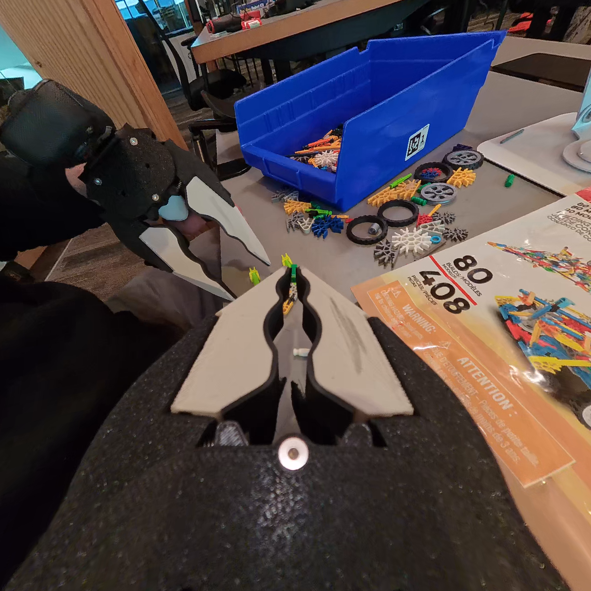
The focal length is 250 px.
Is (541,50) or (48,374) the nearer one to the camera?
(48,374)

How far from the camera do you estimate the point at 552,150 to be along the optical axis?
0.300m

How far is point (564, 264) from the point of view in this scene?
0.675 feet

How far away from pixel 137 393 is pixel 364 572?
0.063m

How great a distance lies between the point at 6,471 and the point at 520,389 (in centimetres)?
30.1

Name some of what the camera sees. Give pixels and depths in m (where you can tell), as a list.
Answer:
- dark green rod (293, 271)
- printed parts bag (479, 319): 0.193 m

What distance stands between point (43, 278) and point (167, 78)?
540.0 cm

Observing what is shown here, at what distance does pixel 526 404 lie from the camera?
146 millimetres

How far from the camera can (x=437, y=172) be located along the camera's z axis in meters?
0.319

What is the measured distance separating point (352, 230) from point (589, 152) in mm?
269

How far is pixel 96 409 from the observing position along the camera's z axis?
0.600ft

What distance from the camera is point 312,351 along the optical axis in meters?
0.084

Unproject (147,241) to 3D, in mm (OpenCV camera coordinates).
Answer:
(-131, -48, 221)

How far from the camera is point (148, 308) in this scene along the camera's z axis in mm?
380

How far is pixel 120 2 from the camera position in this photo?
4446 mm

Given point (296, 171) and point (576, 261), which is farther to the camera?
point (296, 171)

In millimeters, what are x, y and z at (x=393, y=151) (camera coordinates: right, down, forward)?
(119, -174, 300)
